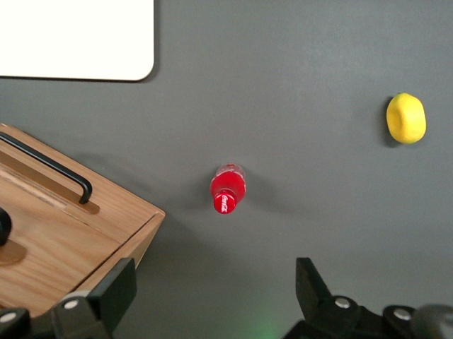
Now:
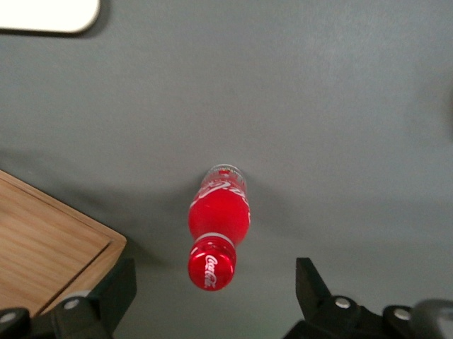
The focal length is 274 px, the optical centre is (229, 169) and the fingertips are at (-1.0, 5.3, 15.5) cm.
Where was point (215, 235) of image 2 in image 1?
[226, 189]
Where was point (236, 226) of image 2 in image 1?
[237, 189]
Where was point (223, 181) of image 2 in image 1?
[230, 168]
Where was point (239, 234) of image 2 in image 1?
[240, 193]
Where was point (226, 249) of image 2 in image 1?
[233, 194]
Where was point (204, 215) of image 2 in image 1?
[219, 182]
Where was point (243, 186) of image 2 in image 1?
[243, 174]
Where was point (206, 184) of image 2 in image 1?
[219, 170]
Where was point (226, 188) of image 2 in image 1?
[232, 171]
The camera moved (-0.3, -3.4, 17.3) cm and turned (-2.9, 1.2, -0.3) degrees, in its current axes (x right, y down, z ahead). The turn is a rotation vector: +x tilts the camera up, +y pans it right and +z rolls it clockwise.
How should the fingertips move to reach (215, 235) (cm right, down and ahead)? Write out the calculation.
Match in image 1: (226, 189)
Lens distortion: small
With the camera's turn undone = (226, 189) rotated by (2.9, -1.2, 0.3) degrees = (220, 175)
Shift in y = 175 - 235 = -60 px
Pixels from centre = 175 - 169 = 6 px
Depth = (focal length * move down - pixels from centre * move ahead) / shift = (274 * (-3.4) - 6 * 17.3) / (-60) = (-931.6 - 103.8) / (-60) = -1035.4 / (-60) = 17.3 cm
Right of the camera = (x - centre x) * depth / focal length = (215 - 229) * 17.3 / 274 = -0.9 cm
Down from the camera = (y - centre y) * depth / focal length = (235 - 169) * 17.3 / 274 = 4.2 cm
Offset = (right, down, depth) - fingertips = (-0.9, 4.2, 17.3) - (-1.0, 5.3, 15.5) = (0.1, -1.1, 1.8) cm
Would the fingertips close on that exact spot? no
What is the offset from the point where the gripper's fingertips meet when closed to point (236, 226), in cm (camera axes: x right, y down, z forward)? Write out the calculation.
Match in image 1: (237, 189)
Lens distortion: small
With the camera's turn undone = (237, 189) rotated by (2.9, -1.2, 0.3) degrees = (231, 175)
Shift in y = 175 - 226 = -51 px
Pixels from centre = 175 - 169 = 6 px
Depth = (focal length * move down - pixels from centre * move ahead) / shift = (274 * (-3.4) - 6 * 17.3) / (-51) = (-931.6 - 103.8) / (-51) = -1035.4 / (-51) = 20.3 cm
Right of the camera = (x - centre x) * depth / focal length = (236 - 229) * 20.3 / 274 = 0.5 cm
Down from the camera = (y - centre y) * depth / focal length = (226 - 169) * 20.3 / 274 = 4.2 cm
Offset = (right, down, depth) - fingertips = (0.5, 4.2, 20.3) - (-1.0, 5.3, 15.5) = (1.5, -1.1, 4.8) cm
Would the fingertips close on that exact spot? no
